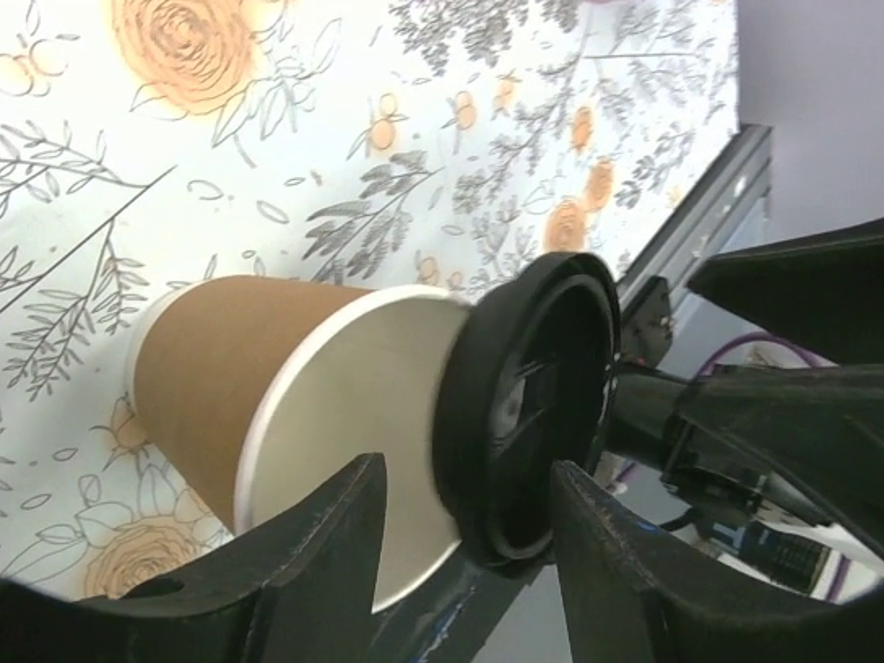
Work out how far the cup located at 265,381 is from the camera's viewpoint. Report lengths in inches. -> 5.2 in
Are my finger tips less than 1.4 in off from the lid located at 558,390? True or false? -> false
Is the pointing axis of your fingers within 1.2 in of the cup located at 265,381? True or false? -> false
